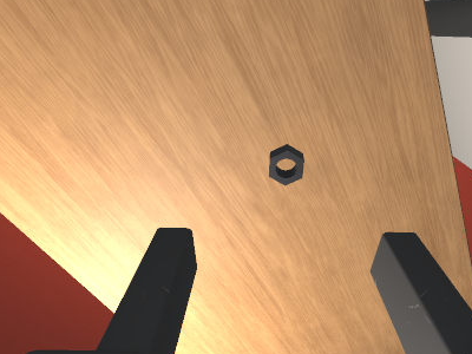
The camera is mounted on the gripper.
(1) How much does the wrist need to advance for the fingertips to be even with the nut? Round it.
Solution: 21cm
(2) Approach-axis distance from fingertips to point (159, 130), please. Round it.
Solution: 23cm
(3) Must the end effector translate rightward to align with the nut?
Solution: Yep
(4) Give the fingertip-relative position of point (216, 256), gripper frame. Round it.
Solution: 8cm left / 23cm down / 22cm forward
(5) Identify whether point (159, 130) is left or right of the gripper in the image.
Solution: Left
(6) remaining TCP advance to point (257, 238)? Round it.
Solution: 22cm
